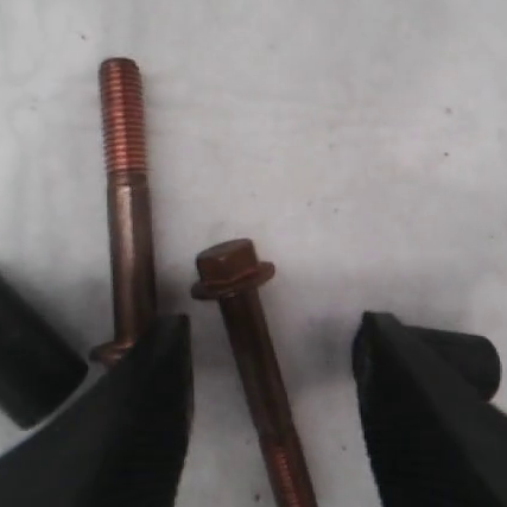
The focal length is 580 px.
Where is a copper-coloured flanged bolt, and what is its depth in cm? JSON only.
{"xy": [259, 400], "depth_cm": 14.0}
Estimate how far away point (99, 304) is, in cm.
13.7
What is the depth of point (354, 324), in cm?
15.6
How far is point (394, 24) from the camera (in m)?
0.160
